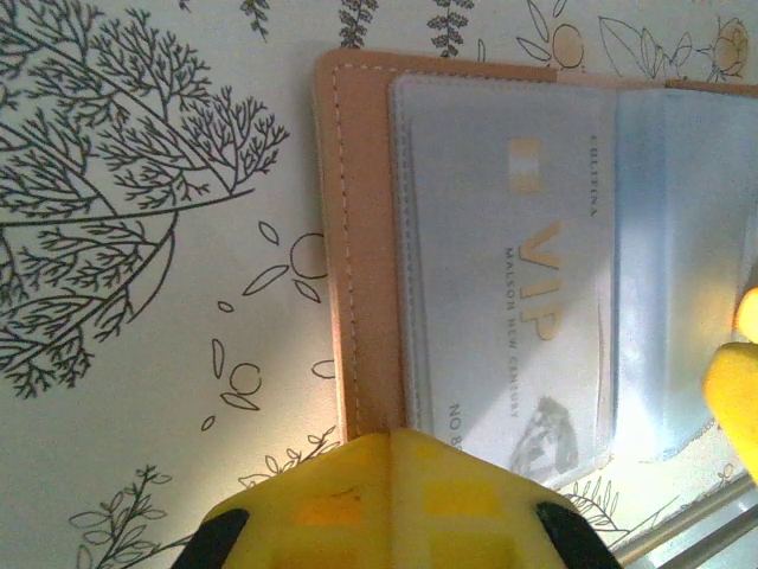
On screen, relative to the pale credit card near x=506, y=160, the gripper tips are lower.
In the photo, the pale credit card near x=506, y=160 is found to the right of the gripper.
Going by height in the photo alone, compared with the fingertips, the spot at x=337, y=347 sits higher.
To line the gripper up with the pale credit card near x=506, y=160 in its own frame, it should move 24 millimeters right and 53 millimeters up.
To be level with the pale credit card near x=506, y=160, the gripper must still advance 28 millimeters.
